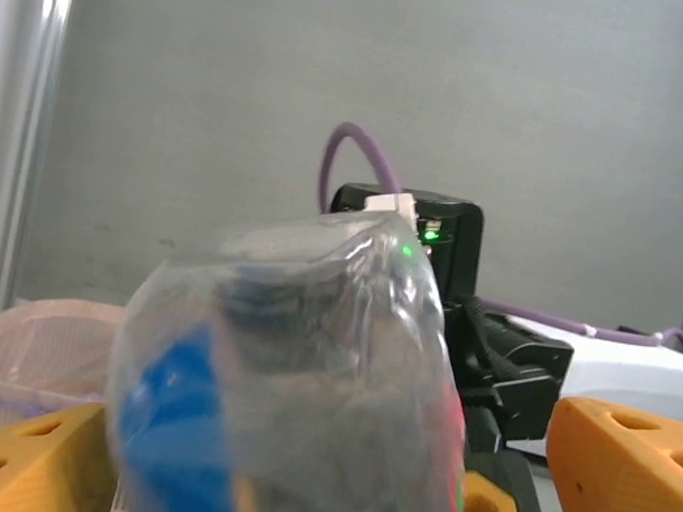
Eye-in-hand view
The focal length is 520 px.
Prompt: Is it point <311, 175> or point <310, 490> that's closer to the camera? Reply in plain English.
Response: Should be point <310, 490>.

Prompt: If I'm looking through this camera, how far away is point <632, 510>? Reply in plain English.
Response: Roughly 7.2 cm.

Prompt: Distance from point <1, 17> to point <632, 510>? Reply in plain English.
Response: My estimate is 89.0 cm.

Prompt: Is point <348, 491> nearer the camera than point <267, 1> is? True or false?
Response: true

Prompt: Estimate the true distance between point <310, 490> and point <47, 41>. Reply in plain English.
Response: 84.5 cm or so.

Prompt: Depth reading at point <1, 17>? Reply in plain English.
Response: It's roughly 69.1 cm from the lens.

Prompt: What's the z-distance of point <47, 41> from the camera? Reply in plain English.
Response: It's 72.0 cm away.

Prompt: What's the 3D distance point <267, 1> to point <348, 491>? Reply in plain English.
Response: Around 78.5 cm.

